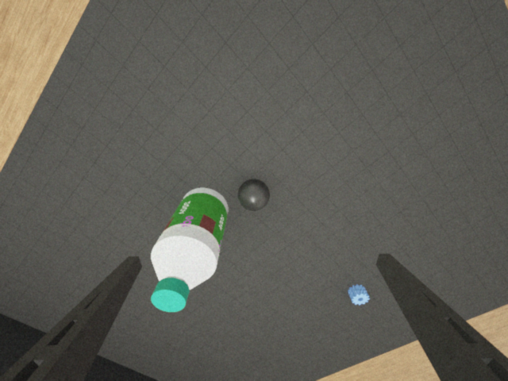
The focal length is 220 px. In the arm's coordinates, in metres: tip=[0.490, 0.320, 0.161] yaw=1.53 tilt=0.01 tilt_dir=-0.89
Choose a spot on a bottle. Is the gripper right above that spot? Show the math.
Bottle: at (188, 248)
Spot straight below the gripper: (257, 134)
Gap right in the image ~ -0.068 m
Gap up in the image ~ -0.082 m
Image right, in the arm's axes = (cos(yaw), sin(yaw)) = (cos(1.53), sin(1.53)) = (0.041, 0.999)
Image up, in the arm's axes = (-sin(yaw), cos(yaw)) = (-0.999, 0.041)
Move = gap right * image right + gap up * image up = -0.068 * (0.041, 0.999) + (-0.082) * (-0.999, 0.041) = (0.079, -0.071) m
New position = tip + move = (0.490, 0.320) + (0.079, -0.071) = (0.569, 0.249) m
Distance to move = sqrt(0.079**2 + (-0.071)**2) = 0.106 m
Lined up (within 0.02 m)? 0.106 >= 0.02, so no
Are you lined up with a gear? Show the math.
Gear: at (358, 294)
Spot straight below the gripper: (257, 134)
Gap right in the image ~ 0.175 m
Gap up in the image ~ -0.279 m
Image right, in the arm's axes = (cos(yaw), sin(yaw)) = (cos(1.53), sin(1.53)) = (0.041, 0.999)
Image up, in the arm's axes = (-sin(yaw), cos(yaw)) = (-0.999, 0.041)
Move = gap right * image right + gap up * image up = 0.175 * (0.041, 0.999) + (-0.279) * (-0.999, 0.041) = (0.286, 0.163) m
New position = tip + move = (0.490, 0.320) + (0.286, 0.163) = (0.776, 0.483) m
Distance to move = sqrt(0.286**2 + 0.163**2) = 0.329 m
Lined up (within 0.02 m)? 0.329 >= 0.02, so no
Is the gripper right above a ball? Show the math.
Ball: at (253, 194)
Spot straight below the gripper: (257, 134)
Gap right in the image ~ -0.005 m
Gap up in the image ~ -0.064 m
Image right, in the arm's axes = (cos(yaw), sin(yaw)) = (cos(1.53), sin(1.53)) = (0.041, 0.999)
Image up, in the arm's axes = (-sin(yaw), cos(yaw)) = (-0.999, 0.041)
Move = gap right * image right + gap up * image up = -0.005 * (0.041, 0.999) + (-0.064) * (-0.999, 0.041) = (0.064, -0.008) m
New position = tip + move = (0.490, 0.320) + (0.064, -0.008) = (0.554, 0.312) m
Distance to move = sqrt(0.064**2 + (-0.008)**2) = 0.064 m
Lined up (within 0.02 m)? 0.064 >= 0.02, so no
